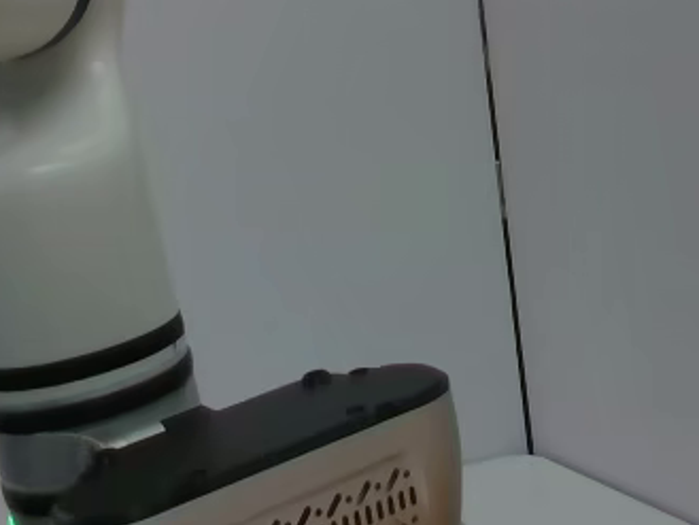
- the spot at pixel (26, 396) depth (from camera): 356 millimetres
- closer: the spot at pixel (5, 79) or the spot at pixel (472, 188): the spot at pixel (5, 79)
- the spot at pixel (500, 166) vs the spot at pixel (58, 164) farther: the spot at pixel (500, 166)
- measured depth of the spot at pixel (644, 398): 851 millimetres
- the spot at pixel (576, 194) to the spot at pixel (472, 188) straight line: 112 millimetres
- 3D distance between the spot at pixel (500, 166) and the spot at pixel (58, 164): 659 millimetres
